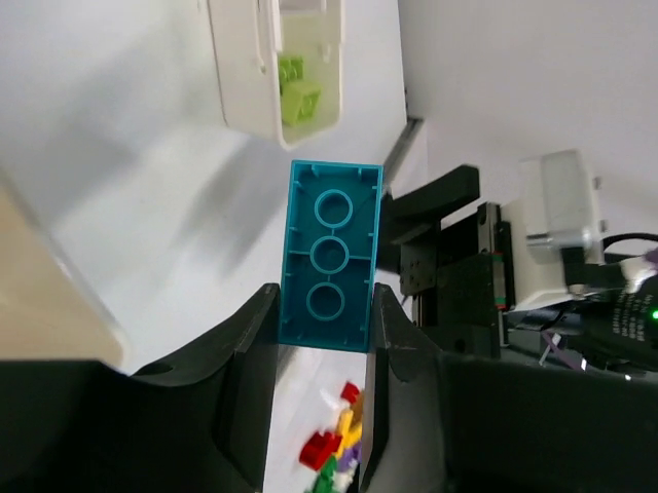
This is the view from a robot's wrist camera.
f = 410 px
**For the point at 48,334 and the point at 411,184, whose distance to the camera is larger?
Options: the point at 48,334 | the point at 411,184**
the point at 411,184

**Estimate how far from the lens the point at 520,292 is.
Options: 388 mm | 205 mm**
205 mm

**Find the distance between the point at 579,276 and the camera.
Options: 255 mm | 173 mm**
173 mm

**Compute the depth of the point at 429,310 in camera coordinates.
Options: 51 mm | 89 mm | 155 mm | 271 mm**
271 mm

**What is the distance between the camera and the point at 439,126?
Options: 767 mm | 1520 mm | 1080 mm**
767 mm

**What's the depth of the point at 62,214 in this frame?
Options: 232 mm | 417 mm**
232 mm

